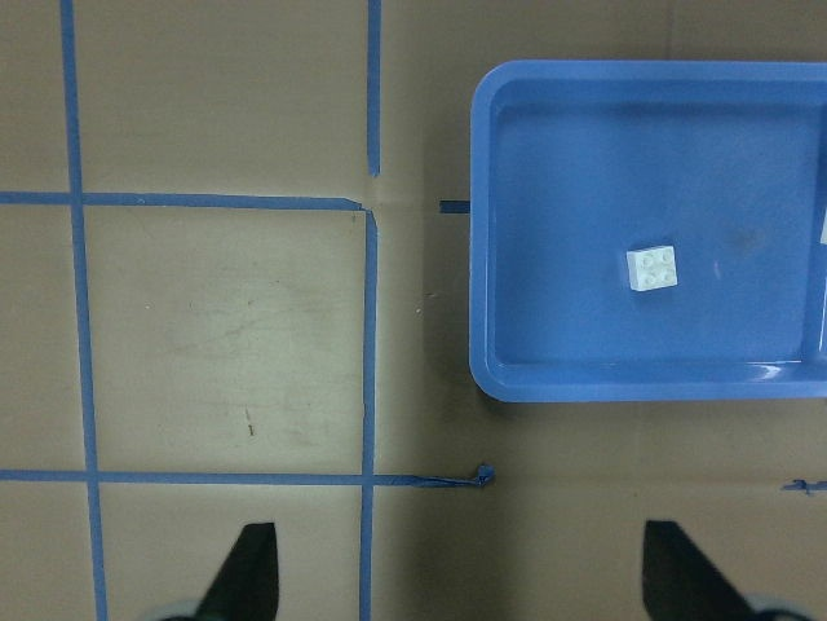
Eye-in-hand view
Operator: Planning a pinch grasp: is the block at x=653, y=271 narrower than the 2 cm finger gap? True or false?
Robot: false
